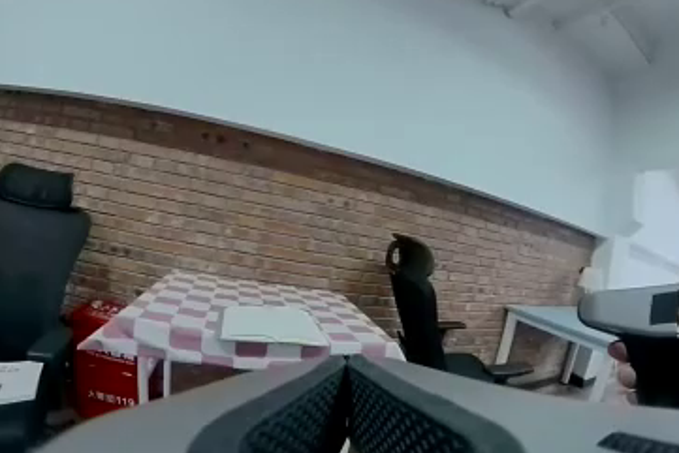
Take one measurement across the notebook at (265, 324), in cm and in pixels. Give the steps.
Real size ≈ 29.2 cm
Opposite edges: (218, 322), (320, 328)
Apparent size = √((320 - 218)² + (328 - 322)²) = 102 px
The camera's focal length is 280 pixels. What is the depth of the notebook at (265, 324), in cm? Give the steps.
Distance from the camera = focal length × real size / apparent size = 280 × 29.2 / 102 = 80.2 cm
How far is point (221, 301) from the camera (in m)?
0.906
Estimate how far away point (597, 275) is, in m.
1.916
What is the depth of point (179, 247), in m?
1.172
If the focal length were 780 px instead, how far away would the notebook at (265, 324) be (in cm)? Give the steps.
Distance from the camera = focal length × real size / apparent size = 780 × 29.2 / 102 = 223.3 cm
